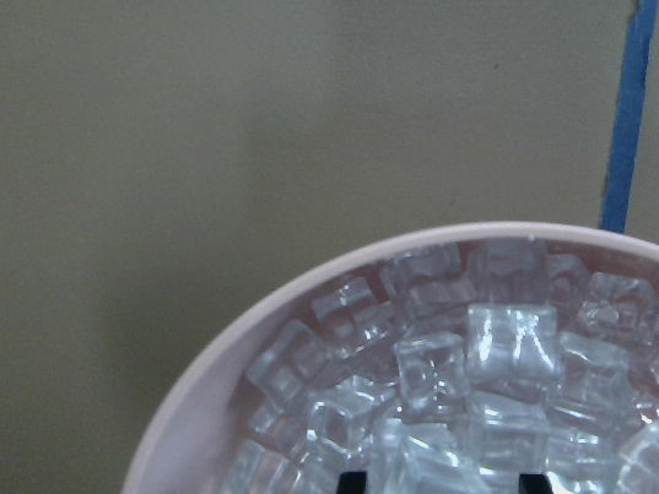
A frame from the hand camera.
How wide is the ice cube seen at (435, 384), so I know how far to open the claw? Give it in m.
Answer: 0.021 metres.
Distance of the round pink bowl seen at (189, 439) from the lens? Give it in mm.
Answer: 164 millimetres.
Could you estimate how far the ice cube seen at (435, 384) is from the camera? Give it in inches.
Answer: 6.9 inches.
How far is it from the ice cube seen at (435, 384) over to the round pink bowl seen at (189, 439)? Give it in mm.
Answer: 73 millimetres.
